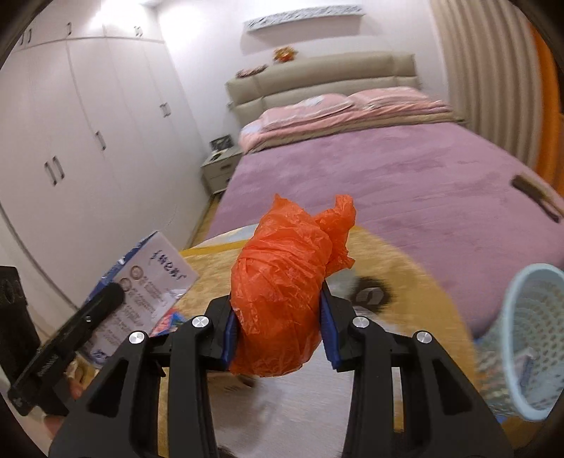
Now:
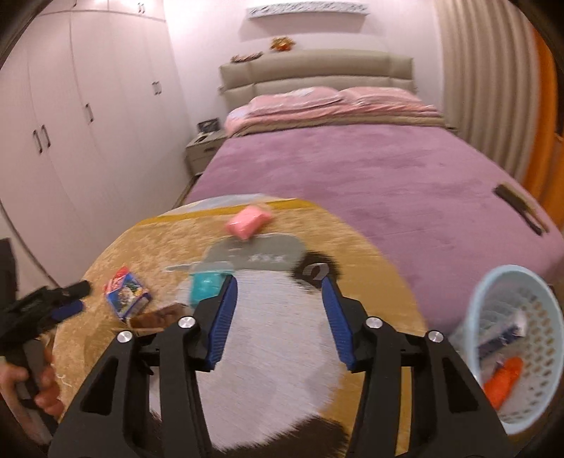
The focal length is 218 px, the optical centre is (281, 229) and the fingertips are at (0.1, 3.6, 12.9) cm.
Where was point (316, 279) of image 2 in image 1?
[369, 303]
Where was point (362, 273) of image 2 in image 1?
[413, 293]
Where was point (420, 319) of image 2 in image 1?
[466, 331]
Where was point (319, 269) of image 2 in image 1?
[372, 294]
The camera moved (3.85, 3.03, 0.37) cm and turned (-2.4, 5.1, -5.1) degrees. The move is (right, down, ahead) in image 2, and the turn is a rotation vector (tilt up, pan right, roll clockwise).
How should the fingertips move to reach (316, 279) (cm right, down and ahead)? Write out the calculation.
Match in image 1: (369, 303)
Lens distortion: too large to triangulate
Depth ≈ 23.4 cm
Right of the camera ≈ 3.8 cm
Down from the camera ≈ 5.6 cm
Offset = (right, down, depth) - fingertips = (3.8, 5.6, 23.4) - (0.1, 3.6, 12.9) = (3.7, 2.0, 10.5) cm
If I closed now, would that point be between the fingertips? no
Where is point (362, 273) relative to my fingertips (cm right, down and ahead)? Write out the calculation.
Match in image 1: (413, 293)
Lens distortion: too large to triangulate
Depth ≈ 22.7 cm
Right of the camera ≈ 9.0 cm
Down from the camera ≈ 5.0 cm
Offset = (right, down, depth) - fingertips = (9.0, 5.0, 22.7) - (0.1, 3.6, 12.9) = (8.9, 1.4, 9.8) cm
If I closed now, would that point be between the fingertips? no
